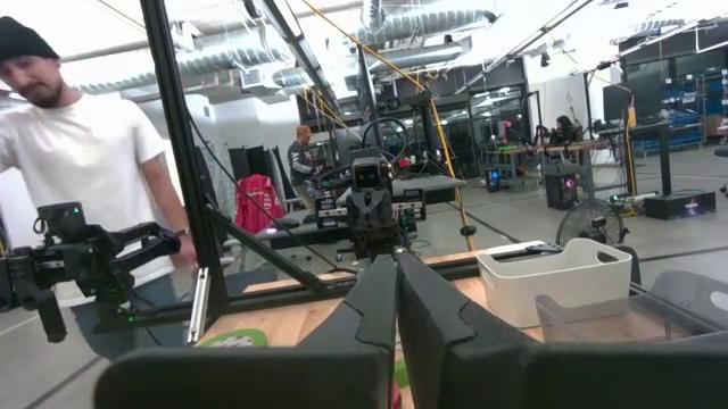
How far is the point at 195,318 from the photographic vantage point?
700 mm

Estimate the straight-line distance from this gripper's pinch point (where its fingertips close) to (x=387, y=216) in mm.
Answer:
477

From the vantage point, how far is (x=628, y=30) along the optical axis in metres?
5.011

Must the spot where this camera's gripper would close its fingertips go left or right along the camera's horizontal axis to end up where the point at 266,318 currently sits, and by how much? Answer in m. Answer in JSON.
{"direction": "left", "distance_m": 0.195}

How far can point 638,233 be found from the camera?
11.370 feet

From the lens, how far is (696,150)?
5.292 meters

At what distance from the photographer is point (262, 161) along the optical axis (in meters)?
4.945

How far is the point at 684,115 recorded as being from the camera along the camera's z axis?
5.138 m

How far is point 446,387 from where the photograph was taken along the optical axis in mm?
63

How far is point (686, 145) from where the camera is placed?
17.206 feet

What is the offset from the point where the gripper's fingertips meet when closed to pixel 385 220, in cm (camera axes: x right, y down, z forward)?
(2.7, 0.3, 47.5)

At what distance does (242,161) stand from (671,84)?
19.587 feet

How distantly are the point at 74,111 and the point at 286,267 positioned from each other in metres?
0.802

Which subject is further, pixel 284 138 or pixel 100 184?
pixel 284 138

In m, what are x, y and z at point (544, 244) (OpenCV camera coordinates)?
(0.408, 0.084, 0.823)

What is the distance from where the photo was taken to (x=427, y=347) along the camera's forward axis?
7.3 centimetres

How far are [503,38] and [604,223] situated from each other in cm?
369.8

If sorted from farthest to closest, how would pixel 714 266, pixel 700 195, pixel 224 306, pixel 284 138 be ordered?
pixel 284 138
pixel 700 195
pixel 714 266
pixel 224 306

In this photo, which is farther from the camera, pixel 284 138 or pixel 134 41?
pixel 284 138

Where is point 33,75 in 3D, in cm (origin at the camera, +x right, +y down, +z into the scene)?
(-86.2, -34.7, 96.7)

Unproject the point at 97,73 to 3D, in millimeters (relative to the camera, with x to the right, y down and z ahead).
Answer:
(-3202, -1629, 4450)

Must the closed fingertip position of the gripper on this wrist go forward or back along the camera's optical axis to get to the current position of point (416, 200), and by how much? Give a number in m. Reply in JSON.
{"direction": "forward", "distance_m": 0.513}

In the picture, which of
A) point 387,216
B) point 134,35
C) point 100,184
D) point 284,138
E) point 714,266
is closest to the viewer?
point 387,216

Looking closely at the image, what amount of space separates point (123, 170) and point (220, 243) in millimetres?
530

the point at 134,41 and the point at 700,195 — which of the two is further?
the point at 134,41

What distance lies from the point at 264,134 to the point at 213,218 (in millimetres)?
4553

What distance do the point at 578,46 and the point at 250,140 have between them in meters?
4.747
